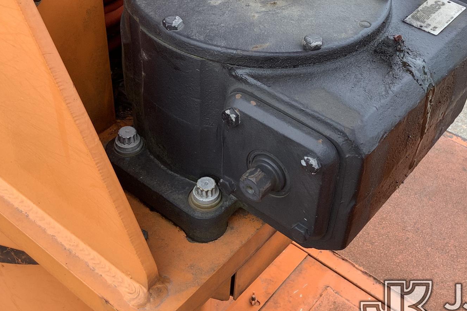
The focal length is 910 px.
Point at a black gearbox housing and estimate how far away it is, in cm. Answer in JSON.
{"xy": [281, 85], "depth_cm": 104.0}
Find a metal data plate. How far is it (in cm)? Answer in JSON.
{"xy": [434, 14], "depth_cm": 118.2}
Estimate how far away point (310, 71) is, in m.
1.06
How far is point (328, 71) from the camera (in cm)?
106.2
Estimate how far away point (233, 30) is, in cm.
107.1
